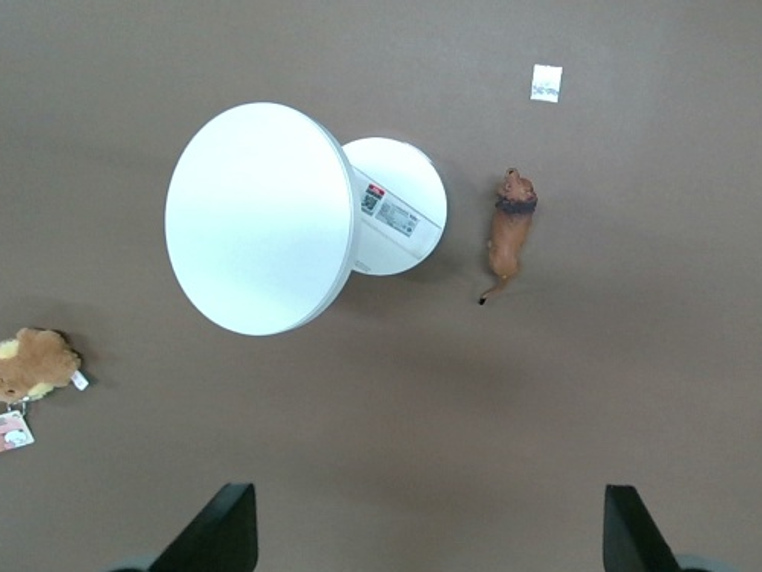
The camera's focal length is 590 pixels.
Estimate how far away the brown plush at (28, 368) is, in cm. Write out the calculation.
Actual size ≈ 5.8 cm
Opposite edges: (13, 338), (42, 396)
Apparent size = √((42 − 13)² + (396 − 338)²) = 65 px
Depth = focal length × actual size ÷ apparent size = 590 × 5.8 ÷ 65 = 52.6 cm
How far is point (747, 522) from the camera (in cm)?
60.2
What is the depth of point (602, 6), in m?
0.500
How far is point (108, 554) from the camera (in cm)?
60.8
